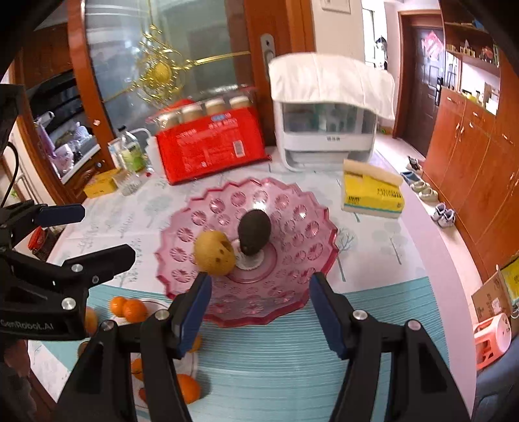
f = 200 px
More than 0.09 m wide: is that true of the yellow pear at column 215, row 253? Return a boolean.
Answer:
False
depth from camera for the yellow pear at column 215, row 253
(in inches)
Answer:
10.8
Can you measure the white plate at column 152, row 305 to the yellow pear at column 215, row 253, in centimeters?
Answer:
15.8
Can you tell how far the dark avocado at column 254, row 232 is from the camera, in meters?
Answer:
0.317
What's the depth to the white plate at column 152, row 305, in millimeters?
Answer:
286
